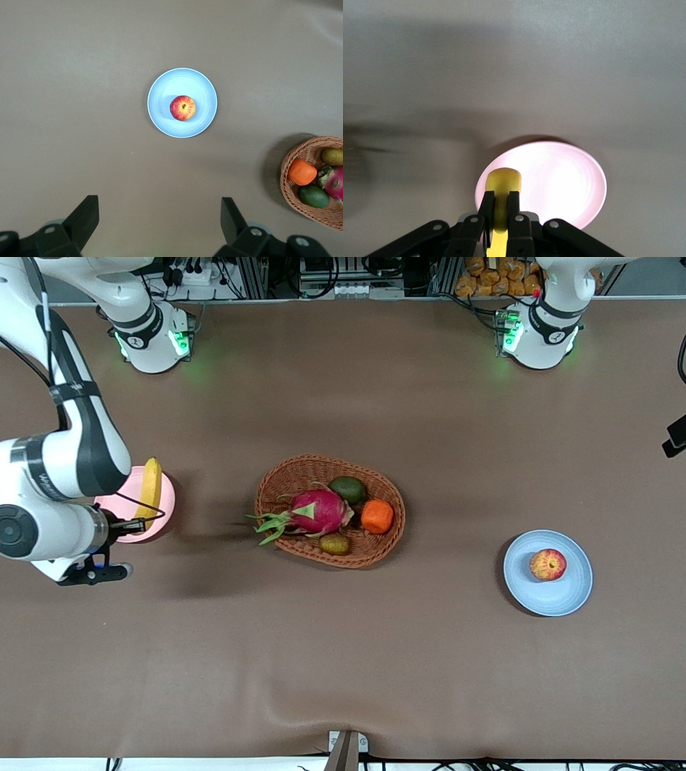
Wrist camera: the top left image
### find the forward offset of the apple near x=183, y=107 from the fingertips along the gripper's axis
39.9 centimeters

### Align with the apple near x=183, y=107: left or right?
right

